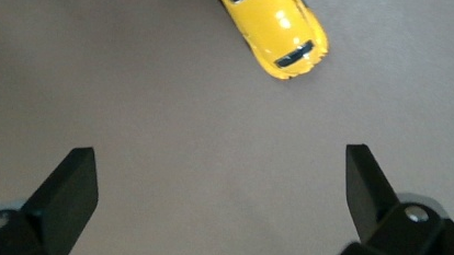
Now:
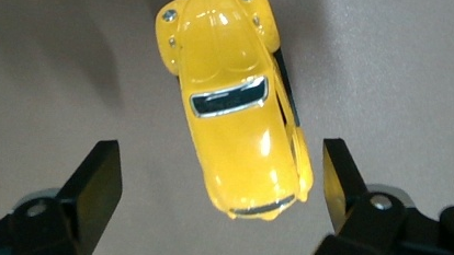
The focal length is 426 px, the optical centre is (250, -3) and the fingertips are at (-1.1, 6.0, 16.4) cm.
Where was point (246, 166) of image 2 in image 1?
[273, 26]
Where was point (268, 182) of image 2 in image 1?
[290, 34]
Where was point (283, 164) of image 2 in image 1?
[296, 21]
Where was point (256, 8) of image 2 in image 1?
out of view
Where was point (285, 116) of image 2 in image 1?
out of view
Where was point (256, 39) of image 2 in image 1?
out of view
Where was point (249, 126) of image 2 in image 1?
[266, 0]
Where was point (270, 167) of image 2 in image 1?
[288, 24]
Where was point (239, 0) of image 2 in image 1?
out of view
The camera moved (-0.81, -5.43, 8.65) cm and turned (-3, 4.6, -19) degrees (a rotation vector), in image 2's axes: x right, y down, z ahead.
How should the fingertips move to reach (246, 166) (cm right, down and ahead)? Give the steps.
Match in image 1: (273, 26)
Lens distortion: small
With the camera's turn undone = (273, 26) rotated by (3, -4.6, 19) degrees = (232, 4)
Shift in y = 4 - 166 = -162 px
Pixels from centre = 4 - (-3) = 7 px
Depth = (focal length × move down - pixels from centre × move ahead) / shift = (426 × (-5.43) - 7 × 8.65) / (-162) = (-2313.18 - 60.55) / (-162) = -2373.73 / (-162) = 14.7 cm
Right of the camera = (x - centre x) × depth / focal length = (246 - 250) × 14.7 / 426 = -0.1 cm
Down from the camera = (y - centre y) × depth / focal length = (166 - (-3)) × 14.7 / 426 = 5.8 cm
From the fingertips = (right, down, depth) - fingertips = (-0.1, 5.8, 14.7) - (-1.1, 6.0, 16.4) = (1.0, -0.2, -1.7) cm
Is that point where the fingertips would close? yes
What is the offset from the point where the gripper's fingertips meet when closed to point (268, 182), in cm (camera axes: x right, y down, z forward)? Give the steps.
Match in image 1: (290, 34)
Lens distortion: small
With the camera's turn undone = (290, 34) rotated by (3, -4.6, 19) degrees = (246, 17)
Shift in y = 17 - 182 = -165 px
Pixels from centre = 17 - (-3) = 20 px
Depth = (focal length × move down - pixels from centre × move ahead) / shift = (426 × (-5.43) - 20 × 8.65) / (-165) = (-2313.18 - 173) / (-165) = -2486.18 / (-165) = 15.1 cm
Right of the camera = (x - centre x) × depth / focal length = (268 - 250) × 15.1 / 426 = 0.6 cm
Down from the camera = (y - centre y) × depth / focal length = (182 - (-3)) × 15.1 / 426 = 6.6 cm
From the fingertips = (right, down, depth) - fingertips = (0.6, 6.6, 15.1) - (-1.1, 6.0, 16.4) = (1.7, 0.6, -1.3) cm
Is that point where the fingertips would close? yes
